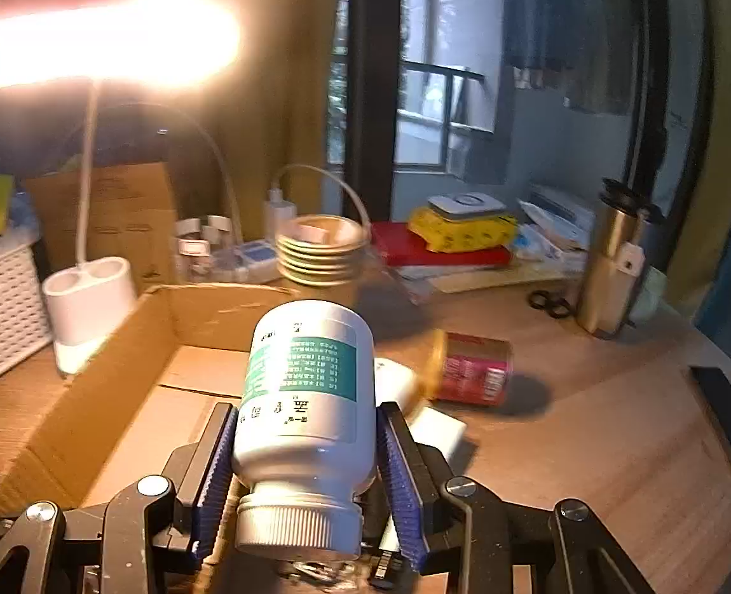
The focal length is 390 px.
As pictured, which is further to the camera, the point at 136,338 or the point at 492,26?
the point at 492,26

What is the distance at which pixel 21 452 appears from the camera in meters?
0.137

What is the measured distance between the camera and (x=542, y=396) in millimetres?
320

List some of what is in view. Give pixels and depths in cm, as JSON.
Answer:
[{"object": "counter", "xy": [597, 433], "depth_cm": 28.1}, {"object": "white pill bottle", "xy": [305, 401], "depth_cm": 9.8}, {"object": "red can", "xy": [473, 366], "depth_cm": 28.0}]

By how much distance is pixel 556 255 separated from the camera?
0.539m

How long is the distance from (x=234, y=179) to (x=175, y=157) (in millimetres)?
81

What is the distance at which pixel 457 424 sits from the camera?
0.263 meters

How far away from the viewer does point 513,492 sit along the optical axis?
0.235 meters

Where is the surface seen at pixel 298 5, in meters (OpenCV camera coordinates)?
(-0.064, -0.345, 0.364)

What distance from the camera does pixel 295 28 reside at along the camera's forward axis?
15.00 inches

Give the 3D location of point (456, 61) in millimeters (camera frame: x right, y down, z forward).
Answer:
(630, -1482, 2121)

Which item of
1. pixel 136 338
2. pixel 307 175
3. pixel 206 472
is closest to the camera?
pixel 206 472

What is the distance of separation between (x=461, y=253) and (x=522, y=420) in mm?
247

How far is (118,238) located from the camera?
0.332 metres

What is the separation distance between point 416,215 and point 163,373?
1.223ft

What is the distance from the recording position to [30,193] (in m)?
0.266

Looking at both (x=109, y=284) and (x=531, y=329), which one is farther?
(x=531, y=329)

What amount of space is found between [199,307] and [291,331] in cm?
22.7
